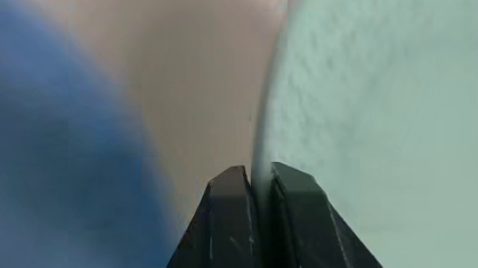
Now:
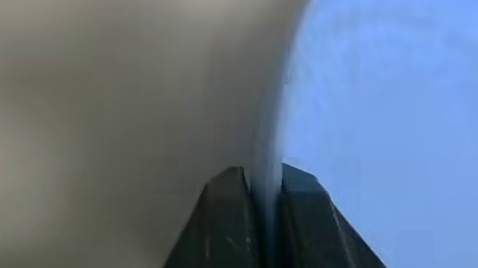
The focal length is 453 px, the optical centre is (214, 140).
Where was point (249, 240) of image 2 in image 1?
on the gripper
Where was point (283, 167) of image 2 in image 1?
moved
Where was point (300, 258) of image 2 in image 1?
on the gripper
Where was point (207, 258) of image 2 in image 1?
on the gripper
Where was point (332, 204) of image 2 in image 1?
on the gripper
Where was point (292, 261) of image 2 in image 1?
on the gripper
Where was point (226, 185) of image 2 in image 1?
on the gripper
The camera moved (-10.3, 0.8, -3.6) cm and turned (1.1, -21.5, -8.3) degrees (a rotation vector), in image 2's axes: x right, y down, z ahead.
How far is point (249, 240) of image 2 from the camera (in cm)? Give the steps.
Same point in image 1: it moves with the camera, so can't triangulate
Depth ~ 6.8 cm
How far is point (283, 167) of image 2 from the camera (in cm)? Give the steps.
Same point in image 1: it moved, so can't triangulate
Depth ~ 8.6 cm
